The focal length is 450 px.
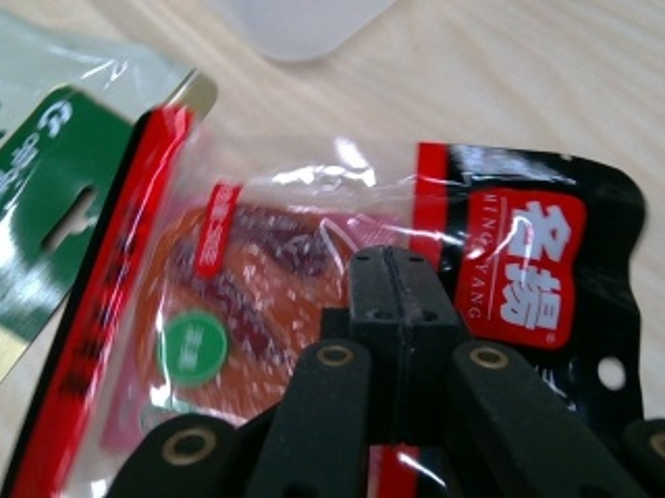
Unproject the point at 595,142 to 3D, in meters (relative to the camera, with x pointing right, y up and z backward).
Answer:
(0.083, 0.034, -0.141)

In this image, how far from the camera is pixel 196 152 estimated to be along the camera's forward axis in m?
0.152

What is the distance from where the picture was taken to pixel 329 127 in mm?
151

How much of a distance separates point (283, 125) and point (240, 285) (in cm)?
6.1

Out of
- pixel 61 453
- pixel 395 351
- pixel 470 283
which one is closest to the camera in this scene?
pixel 395 351

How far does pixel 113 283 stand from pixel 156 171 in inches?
1.36

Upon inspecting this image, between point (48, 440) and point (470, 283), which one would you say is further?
point (48, 440)

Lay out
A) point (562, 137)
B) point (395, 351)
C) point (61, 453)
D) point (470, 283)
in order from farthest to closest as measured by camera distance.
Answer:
point (562, 137), point (61, 453), point (470, 283), point (395, 351)

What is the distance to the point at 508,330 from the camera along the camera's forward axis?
92mm

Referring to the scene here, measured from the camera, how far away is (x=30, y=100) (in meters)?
0.153

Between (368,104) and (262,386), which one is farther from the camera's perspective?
(368,104)

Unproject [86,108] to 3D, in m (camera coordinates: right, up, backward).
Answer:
(-0.081, 0.046, -0.149)

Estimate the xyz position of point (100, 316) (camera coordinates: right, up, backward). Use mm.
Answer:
(-63, -18, -124)

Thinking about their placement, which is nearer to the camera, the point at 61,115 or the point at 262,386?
the point at 262,386

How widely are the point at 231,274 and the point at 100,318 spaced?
0.038m

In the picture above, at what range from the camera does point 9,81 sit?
156 millimetres

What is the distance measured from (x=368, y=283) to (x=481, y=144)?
0.267 feet

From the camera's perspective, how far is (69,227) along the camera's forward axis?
0.467ft

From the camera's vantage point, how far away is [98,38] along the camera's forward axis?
173 mm

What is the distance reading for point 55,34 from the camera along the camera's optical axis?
0.162 metres

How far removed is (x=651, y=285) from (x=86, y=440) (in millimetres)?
161

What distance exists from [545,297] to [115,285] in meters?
0.114

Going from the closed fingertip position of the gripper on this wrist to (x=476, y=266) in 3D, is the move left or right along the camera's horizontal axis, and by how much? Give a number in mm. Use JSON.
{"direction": "right", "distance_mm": 22}

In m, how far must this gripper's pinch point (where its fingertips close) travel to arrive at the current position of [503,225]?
0.036

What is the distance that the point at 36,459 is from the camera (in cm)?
11.8

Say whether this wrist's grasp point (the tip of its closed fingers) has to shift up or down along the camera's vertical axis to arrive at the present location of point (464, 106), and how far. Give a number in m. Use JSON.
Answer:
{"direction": "up", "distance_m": 0.054}

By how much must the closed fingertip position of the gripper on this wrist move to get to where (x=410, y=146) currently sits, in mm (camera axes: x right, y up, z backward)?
(14, 40, -33)
